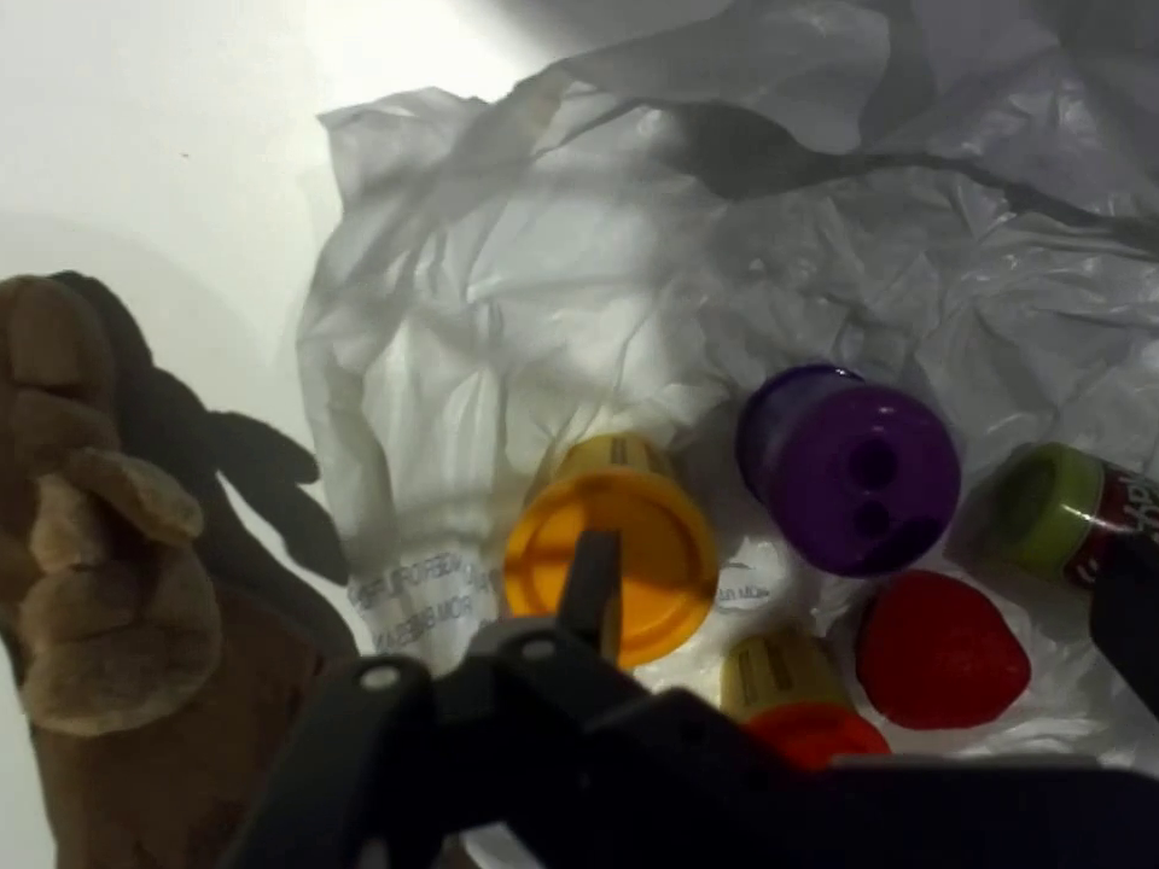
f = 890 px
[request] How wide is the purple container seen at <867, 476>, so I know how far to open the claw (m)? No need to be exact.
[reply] I'd put it at 0.04 m.
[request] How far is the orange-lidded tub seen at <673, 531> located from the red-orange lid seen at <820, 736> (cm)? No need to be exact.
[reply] I get 7 cm.
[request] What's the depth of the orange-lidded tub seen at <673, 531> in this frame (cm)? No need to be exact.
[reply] I'd say 21 cm.
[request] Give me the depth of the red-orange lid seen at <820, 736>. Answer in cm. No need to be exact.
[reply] About 23 cm.
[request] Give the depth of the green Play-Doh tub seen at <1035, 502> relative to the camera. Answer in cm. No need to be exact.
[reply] Around 24 cm.
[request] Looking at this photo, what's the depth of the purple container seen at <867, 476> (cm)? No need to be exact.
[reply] 20 cm.
